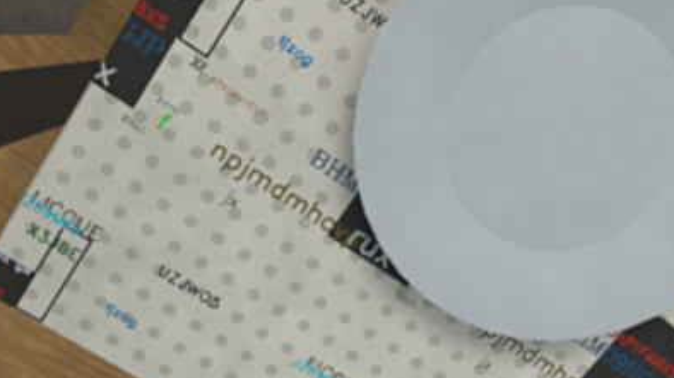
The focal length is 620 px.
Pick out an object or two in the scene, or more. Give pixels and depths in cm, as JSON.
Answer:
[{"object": "plate", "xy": [575, 118], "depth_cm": 35.9}]

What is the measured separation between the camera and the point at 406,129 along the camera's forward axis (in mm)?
350

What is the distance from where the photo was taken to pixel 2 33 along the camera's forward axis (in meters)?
0.878

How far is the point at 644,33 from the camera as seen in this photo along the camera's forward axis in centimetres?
34.9

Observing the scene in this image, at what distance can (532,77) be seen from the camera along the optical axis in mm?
353

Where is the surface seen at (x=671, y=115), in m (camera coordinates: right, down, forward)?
(0.193, -0.042, 0.361)

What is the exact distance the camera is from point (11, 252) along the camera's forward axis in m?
0.371

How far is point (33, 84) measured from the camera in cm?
79.6

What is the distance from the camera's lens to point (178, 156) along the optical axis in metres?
0.361

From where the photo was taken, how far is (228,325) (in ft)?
1.271

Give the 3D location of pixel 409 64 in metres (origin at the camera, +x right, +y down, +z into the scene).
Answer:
(0.039, -0.068, 0.340)
